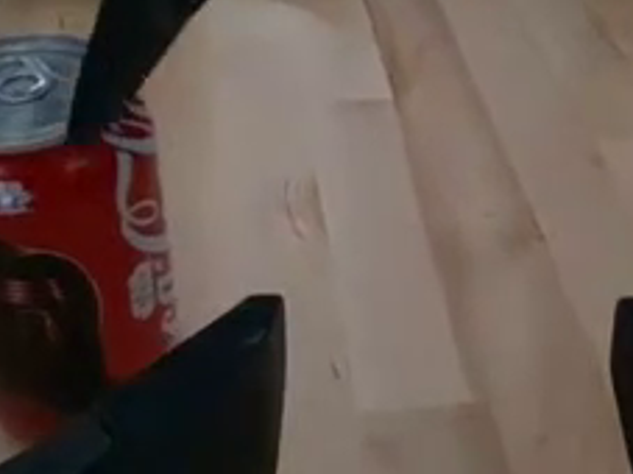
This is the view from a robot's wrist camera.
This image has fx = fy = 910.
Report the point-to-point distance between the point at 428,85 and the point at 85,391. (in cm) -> 25.9
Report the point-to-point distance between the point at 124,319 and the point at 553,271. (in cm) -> 18.1
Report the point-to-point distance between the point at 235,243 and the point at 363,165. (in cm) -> 7.6
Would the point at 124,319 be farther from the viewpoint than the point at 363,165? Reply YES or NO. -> NO
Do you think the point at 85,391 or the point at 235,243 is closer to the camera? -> point at 85,391
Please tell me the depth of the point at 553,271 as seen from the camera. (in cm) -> 36.5
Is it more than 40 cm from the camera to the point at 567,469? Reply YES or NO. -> NO
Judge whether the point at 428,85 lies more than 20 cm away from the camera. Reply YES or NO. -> YES
